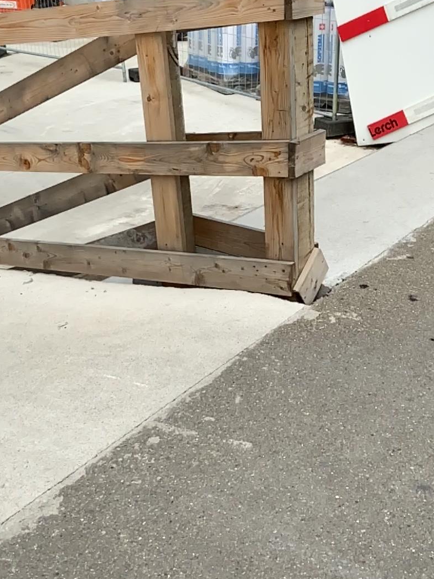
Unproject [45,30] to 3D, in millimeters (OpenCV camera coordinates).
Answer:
(-665, -1003, 3419)

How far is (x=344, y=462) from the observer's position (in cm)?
231

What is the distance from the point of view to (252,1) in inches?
112

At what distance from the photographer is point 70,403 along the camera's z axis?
261cm

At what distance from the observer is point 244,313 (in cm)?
311

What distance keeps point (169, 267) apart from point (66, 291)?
1.51ft

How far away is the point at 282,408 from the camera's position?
253 cm

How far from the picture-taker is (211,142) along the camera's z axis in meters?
3.14

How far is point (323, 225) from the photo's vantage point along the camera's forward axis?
12.5 feet

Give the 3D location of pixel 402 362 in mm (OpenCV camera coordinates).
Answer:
(580, 229, 2750)

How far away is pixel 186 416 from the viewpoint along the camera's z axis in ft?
8.25

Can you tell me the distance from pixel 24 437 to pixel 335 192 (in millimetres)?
2249

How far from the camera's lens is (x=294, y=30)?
284cm

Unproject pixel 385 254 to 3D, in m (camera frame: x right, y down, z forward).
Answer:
(0.68, -0.14, 3.50)
